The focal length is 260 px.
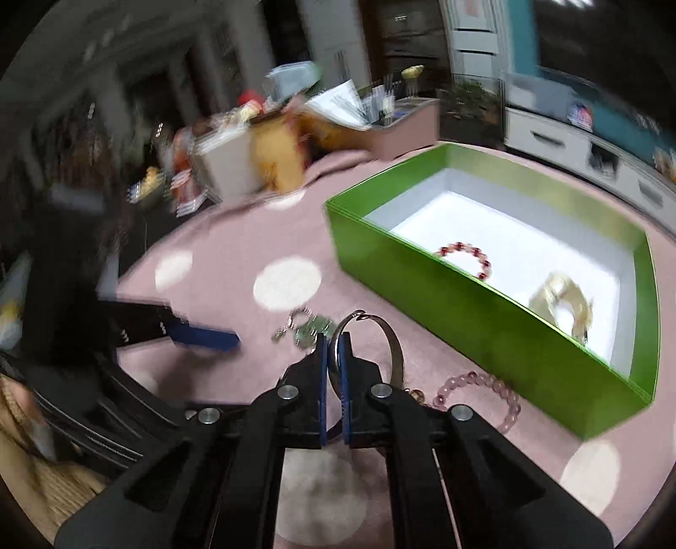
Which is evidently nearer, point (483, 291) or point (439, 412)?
point (439, 412)

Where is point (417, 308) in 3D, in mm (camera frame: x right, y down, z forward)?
(61, 25, 183)

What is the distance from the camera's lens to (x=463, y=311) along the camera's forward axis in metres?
0.142

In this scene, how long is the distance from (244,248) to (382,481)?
0.952 ft

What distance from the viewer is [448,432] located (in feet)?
0.201

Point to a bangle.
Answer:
(391, 338)

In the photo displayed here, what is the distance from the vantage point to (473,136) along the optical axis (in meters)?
1.332

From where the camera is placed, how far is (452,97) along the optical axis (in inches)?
55.99

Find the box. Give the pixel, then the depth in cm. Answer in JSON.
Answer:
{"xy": [486, 346], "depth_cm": 14.0}

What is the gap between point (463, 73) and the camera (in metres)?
1.376

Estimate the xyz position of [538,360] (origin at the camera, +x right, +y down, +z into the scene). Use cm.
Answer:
(11.4, 4.8, 10.6)

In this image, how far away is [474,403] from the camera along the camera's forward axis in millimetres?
140

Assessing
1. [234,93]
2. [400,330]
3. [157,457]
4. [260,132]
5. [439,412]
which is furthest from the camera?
[234,93]

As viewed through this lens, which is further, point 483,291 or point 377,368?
point 483,291

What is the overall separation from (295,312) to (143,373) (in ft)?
0.582

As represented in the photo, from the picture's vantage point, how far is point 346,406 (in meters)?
0.075

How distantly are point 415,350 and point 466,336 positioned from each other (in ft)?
0.134

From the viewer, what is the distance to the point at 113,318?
0.116 m

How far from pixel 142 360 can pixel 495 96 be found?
2140 millimetres
